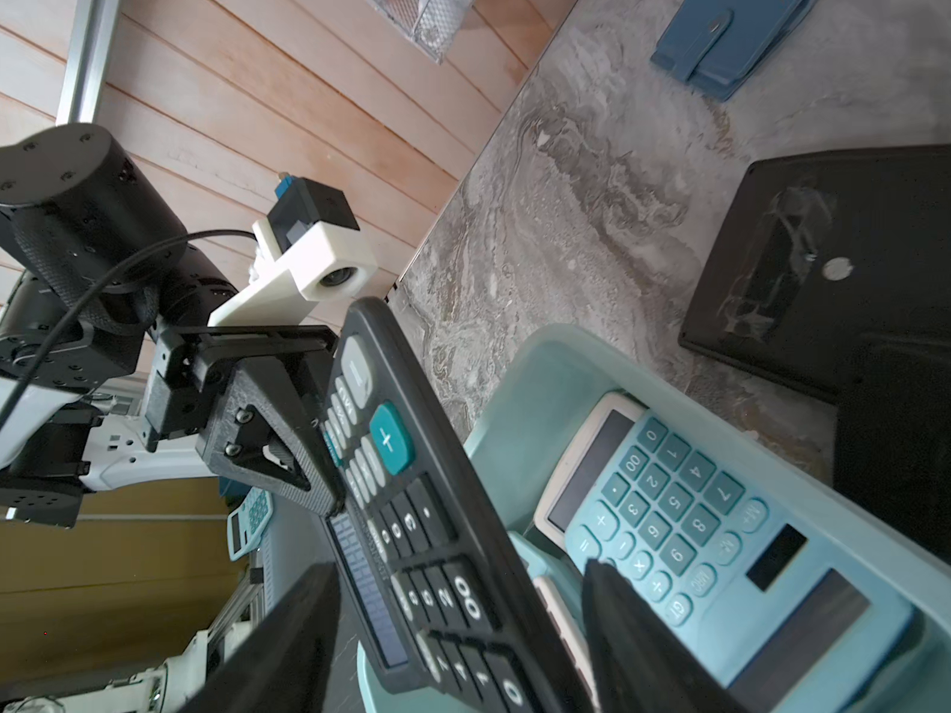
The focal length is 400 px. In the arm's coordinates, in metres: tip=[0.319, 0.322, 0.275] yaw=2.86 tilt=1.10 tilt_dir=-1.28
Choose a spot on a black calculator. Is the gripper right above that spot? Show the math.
Black calculator: pixel (484, 648)
Spot straight below the gripper: (471, 583)
Error right in the image ≈ -0.006 m (as if seen from straight overhead; perspective puts the point's pixel right of the landing spot)
Error up in the image ≈ -0.014 m
Image right, in the arm's axes = (cos(yaw), sin(yaw)) = (cos(2.86), sin(2.86)) = (-0.961, 0.278)
Image up, in the arm's axes = (-sin(yaw), cos(yaw)) = (-0.278, -0.961)
Move = error right · image right + error up · image up = -0.006 · (-0.961, 0.278) + (-0.014) · (-0.278, -0.961) = (0.010, 0.012) m
Goal = tip + move = (0.319, 0.322) + (0.010, 0.012) = (0.329, 0.334) m
Distance to move = √(0.010² + 0.012²) = 0.016 m
Lined up (within 0.02 m)? 0.016 < 0.02, so yes
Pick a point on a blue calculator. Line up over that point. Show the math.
Blue calculator: pixel (781, 612)
Spot straight below the gripper: (471, 583)
Error right in the image ≈ 0.020 m
Error up in the image ≈ -0.022 m
Image right, in the arm's axes = (cos(yaw), sin(yaw)) = (cos(2.86), sin(2.86)) = (-0.961, 0.278)
Image up, in the arm's axes = (-sin(yaw), cos(yaw)) = (-0.278, -0.961)
Move = error right · image right + error up · image up = 0.020 · (-0.961, 0.278) + (-0.022) · (-0.278, -0.961) = (-0.013, 0.027) m
Goal = tip + move = (0.319, 0.322) + (-0.013, 0.027) = (0.306, 0.349) m
Distance to move = √((-0.013)² + 0.027²) = 0.030 m
Already lined up (within 0.02 m)? 0.030 ≥ 0.02, so no
